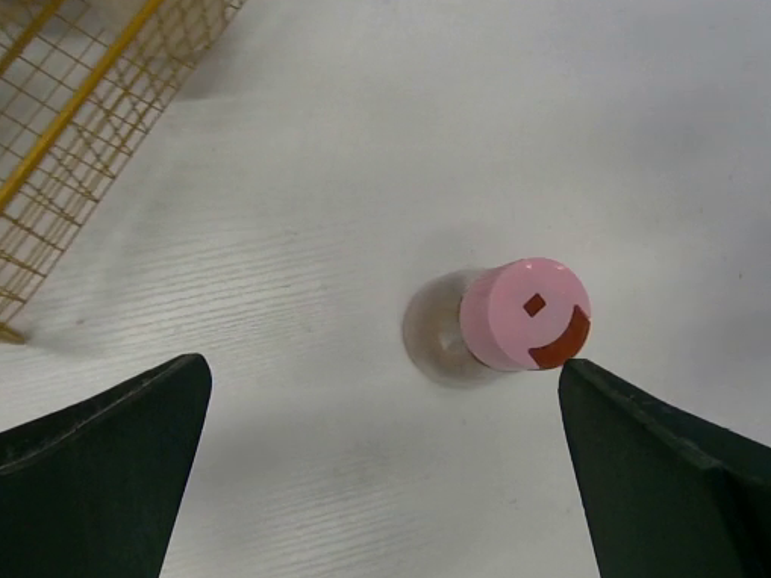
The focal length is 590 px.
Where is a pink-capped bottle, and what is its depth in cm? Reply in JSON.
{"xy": [477, 326], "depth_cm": 24.7}
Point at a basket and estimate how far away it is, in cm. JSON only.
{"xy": [43, 96], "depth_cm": 29.9}
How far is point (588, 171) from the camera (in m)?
0.376
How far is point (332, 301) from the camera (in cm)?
32.5
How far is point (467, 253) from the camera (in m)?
0.349
